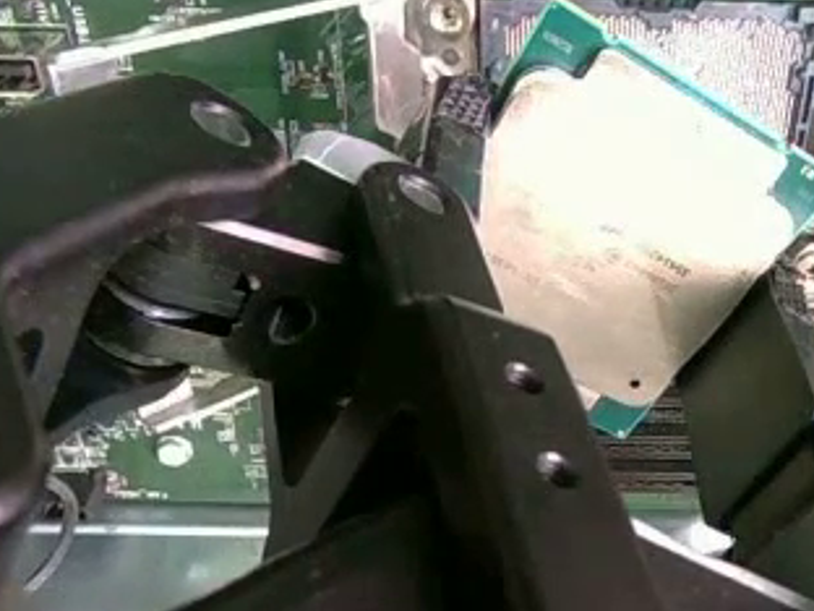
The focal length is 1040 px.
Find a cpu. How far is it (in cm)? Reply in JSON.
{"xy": [624, 215], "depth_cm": 14.6}
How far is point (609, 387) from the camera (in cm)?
16.3
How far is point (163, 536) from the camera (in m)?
0.241
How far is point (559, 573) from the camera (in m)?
0.076
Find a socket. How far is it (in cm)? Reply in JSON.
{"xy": [744, 74], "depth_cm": 18.1}
